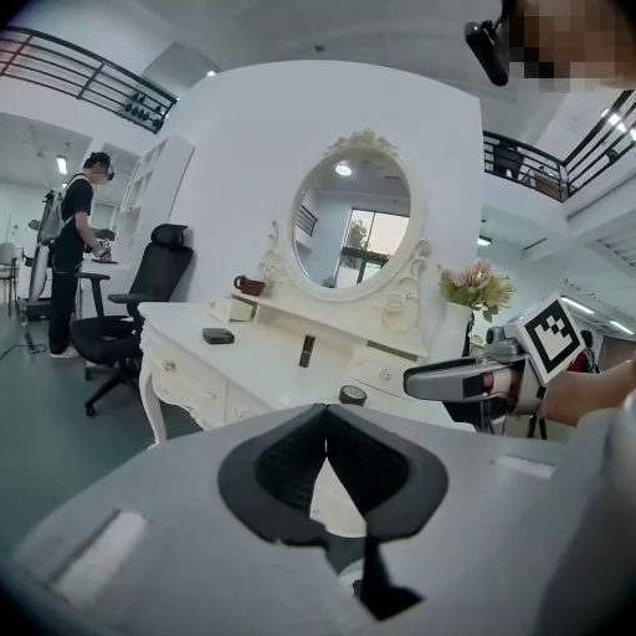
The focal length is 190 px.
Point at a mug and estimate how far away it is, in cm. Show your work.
Location: (250, 285)
Opposite edges: (233, 281), (263, 290)
Span in pixels = sqrt((263 - 233)^2 + (290 - 281)^2) = 31 px
True span: about 11.7 cm
Distance = focal length * true span / span in pixels = 190 * 11.7 / 31 = 71.7 cm
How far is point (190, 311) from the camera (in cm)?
58.0
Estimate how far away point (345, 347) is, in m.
0.642
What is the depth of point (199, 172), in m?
1.063
